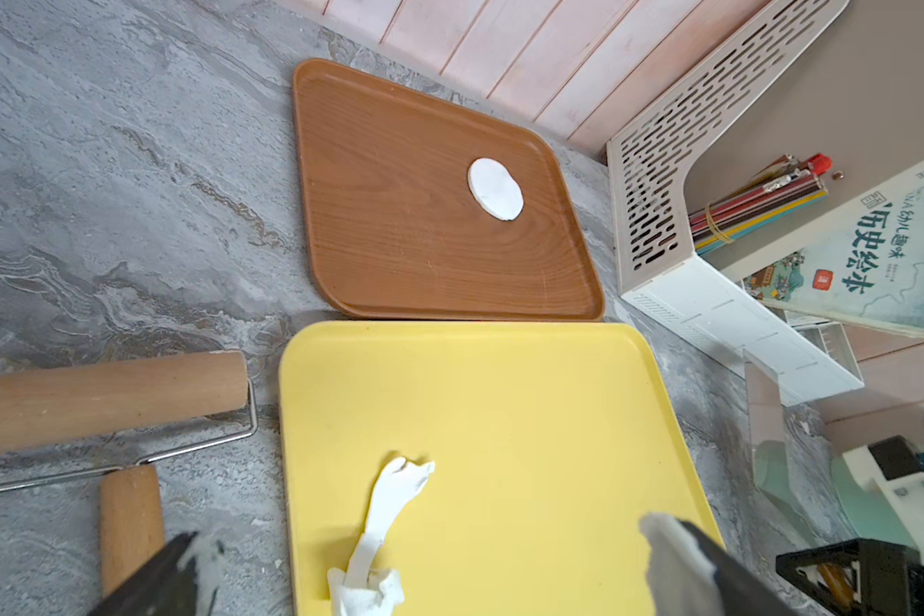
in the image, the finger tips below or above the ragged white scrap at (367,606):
Above
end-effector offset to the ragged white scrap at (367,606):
Left by 3.1cm, then down by 14.0cm, then forward by 6.9cm
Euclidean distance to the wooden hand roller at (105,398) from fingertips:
18.3cm
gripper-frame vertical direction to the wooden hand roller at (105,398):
Down
